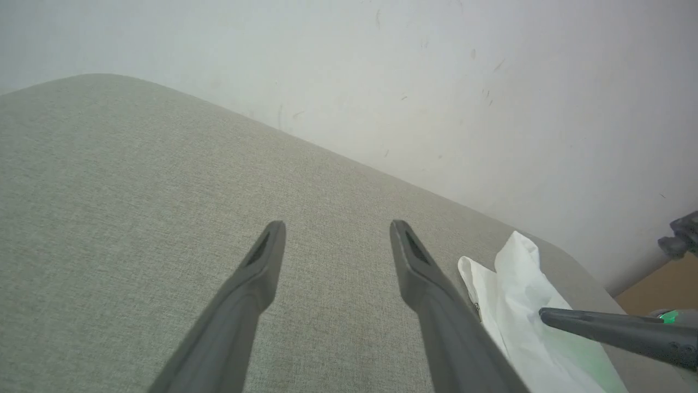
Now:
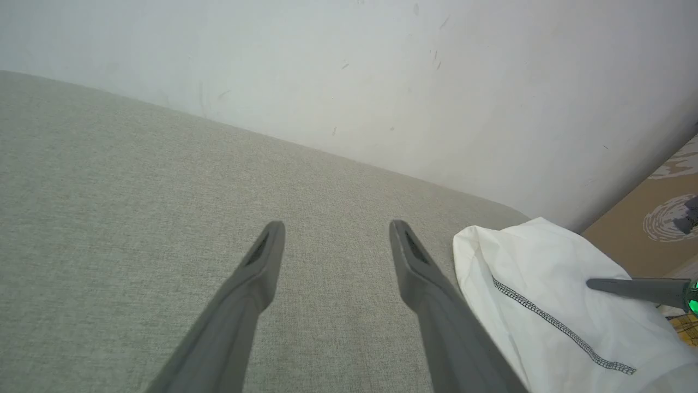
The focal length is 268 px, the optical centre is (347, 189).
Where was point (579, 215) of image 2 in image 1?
[635, 268]
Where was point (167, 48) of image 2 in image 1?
[260, 73]
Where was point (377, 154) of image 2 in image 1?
[424, 178]
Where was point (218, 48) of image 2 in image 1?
[300, 76]
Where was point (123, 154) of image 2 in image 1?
[233, 150]
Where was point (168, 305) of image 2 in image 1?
hidden
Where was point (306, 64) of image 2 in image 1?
[370, 93]
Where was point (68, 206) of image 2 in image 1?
[202, 179]
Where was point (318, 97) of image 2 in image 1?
[376, 122]
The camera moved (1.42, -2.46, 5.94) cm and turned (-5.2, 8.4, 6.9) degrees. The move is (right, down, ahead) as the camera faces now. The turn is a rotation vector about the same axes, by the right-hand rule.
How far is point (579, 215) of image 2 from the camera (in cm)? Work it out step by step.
In image 1: (635, 268)
Lens distortion: too large to triangulate
Estimated depth ~ 96.1 cm
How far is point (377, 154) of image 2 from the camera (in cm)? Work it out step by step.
In image 1: (424, 178)
Lens distortion: small
With the camera's turn undone = (424, 178) rotated by (5.2, -8.4, -6.9) degrees = (380, 148)
Shift in y = 148 - 154 = -6 px, too small to triangulate
Estimated depth ~ 64.3 cm
